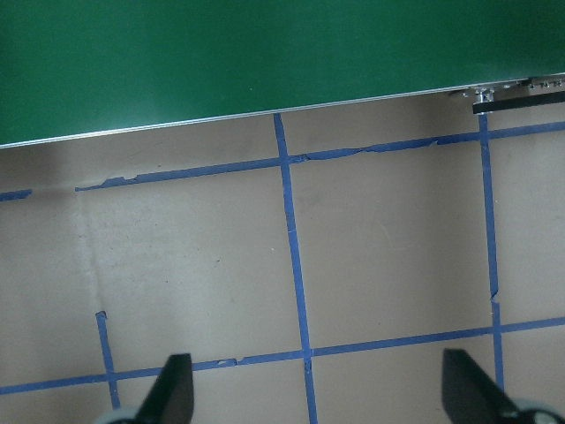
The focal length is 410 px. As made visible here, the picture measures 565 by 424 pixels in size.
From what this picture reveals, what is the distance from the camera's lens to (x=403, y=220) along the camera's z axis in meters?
0.497

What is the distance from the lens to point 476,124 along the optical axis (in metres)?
0.485

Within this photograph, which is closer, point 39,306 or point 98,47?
point 98,47

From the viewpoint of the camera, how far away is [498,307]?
1.679ft

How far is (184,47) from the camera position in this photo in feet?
1.311

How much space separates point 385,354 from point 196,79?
15.54 inches

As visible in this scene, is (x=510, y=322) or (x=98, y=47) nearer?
(x=98, y=47)

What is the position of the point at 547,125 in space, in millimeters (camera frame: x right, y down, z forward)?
(313, -102, 487)

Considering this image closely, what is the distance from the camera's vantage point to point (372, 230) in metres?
0.498

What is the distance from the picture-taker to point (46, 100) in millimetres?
402

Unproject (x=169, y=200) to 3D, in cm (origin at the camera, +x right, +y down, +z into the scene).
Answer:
(-13.9, -1.4, 49.0)

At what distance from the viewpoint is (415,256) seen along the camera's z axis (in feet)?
1.649

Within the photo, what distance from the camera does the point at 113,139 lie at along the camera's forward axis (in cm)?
48.1

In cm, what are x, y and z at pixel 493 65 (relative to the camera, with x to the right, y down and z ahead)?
(20.8, -14.6, 40.9)

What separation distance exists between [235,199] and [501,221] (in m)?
0.326

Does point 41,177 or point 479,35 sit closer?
point 479,35

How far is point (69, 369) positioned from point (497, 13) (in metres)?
0.634

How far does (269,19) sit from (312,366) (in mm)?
404

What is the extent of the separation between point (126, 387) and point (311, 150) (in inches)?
14.84

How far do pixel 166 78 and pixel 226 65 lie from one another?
60 millimetres

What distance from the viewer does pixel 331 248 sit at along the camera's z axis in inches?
19.68
